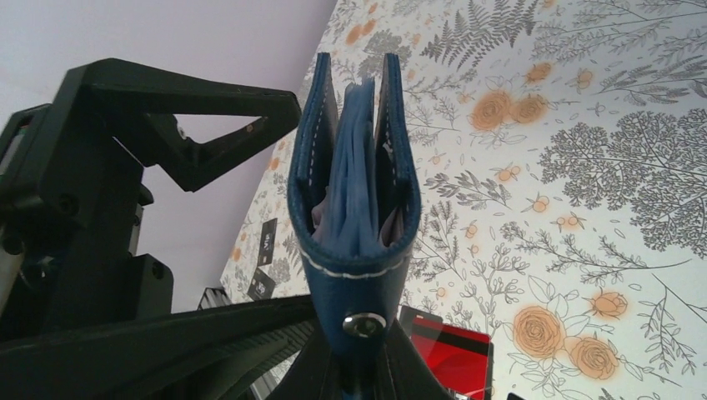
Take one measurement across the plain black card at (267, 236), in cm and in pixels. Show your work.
Physical span ≈ 8.1 cm
Opposite edges: (264, 264), (270, 220)
Span in pixels = √((270 − 264)² + (264 − 220)²) = 44 px
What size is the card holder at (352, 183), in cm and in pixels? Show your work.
Physical span ≈ 5.9 cm
Opposite edges: (354, 84), (354, 362)
Span in pixels = 362 − 84 = 278 px
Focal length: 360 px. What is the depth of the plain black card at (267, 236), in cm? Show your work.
Depth = focal length × physical span ÷ span in pixels = 360 × 8.1 ÷ 44 = 66.3 cm
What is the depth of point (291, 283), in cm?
56.0
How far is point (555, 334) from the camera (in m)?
0.27
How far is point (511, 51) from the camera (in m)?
0.38
